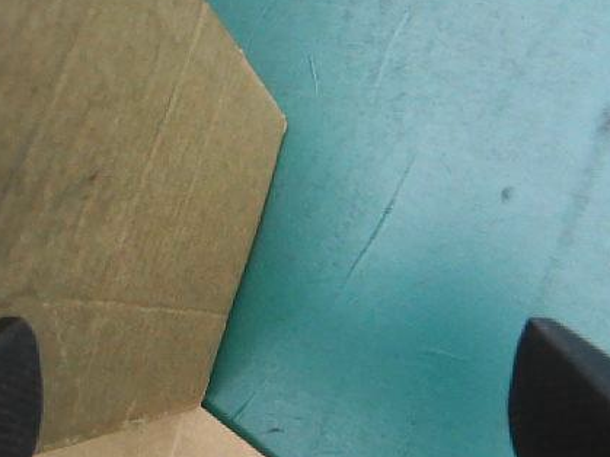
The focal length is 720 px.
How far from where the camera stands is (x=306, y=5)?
0.25 metres

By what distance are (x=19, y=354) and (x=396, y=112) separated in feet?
0.53

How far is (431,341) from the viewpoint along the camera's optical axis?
0.24 m

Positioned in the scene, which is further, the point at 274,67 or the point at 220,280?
the point at 274,67

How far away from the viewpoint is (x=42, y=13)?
0.10 metres

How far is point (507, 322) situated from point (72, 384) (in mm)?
139

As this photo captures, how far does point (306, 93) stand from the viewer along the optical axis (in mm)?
248

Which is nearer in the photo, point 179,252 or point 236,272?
point 179,252

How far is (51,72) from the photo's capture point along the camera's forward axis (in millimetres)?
110

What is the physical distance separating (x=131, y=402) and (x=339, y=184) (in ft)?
0.33

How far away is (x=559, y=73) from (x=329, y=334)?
0.369 feet

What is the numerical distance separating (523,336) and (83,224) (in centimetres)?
8.0

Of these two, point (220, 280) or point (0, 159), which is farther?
point (220, 280)

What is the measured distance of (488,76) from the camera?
0.24m

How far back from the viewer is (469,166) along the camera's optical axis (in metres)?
0.24

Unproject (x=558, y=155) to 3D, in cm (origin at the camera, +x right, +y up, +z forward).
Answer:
(8.0, 2.4, 23.3)

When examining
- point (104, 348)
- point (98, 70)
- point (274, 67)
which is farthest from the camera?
point (274, 67)

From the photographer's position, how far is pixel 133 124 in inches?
5.50

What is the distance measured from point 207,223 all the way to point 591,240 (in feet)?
0.39

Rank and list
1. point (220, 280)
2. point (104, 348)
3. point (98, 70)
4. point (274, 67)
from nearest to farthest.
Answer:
point (98, 70)
point (104, 348)
point (220, 280)
point (274, 67)

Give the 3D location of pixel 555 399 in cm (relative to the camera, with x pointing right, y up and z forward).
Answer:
(3.6, -2.5, 10.9)

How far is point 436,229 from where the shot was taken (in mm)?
238

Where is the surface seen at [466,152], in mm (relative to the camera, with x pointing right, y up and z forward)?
(53, 25, 238)
